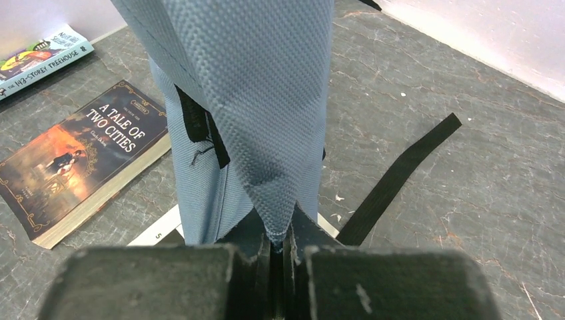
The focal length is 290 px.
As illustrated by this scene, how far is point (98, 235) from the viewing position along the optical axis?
0.338 meters

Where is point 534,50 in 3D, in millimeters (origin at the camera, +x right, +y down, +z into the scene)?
(386, -168, 435)

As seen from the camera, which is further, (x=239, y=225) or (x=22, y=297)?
(x=22, y=297)

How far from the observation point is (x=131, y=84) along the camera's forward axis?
1.507ft

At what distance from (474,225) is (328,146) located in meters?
0.196

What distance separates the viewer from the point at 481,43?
1.562 ft

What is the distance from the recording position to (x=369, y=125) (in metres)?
0.410

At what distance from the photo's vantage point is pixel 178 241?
332mm

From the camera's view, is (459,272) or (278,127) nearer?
(459,272)

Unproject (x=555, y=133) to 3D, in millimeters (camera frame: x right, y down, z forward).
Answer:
(381, -38, 397)

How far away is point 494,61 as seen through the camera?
46.8 centimetres

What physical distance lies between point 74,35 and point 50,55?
0.226ft

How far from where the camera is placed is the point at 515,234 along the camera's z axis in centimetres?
32.9

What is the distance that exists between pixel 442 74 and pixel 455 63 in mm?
38

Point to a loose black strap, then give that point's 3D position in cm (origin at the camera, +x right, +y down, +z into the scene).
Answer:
(400, 180), at (15.2, 2.5, 36.6)

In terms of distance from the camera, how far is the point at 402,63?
0.471 metres

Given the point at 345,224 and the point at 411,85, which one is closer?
the point at 345,224

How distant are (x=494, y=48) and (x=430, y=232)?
1.143 feet
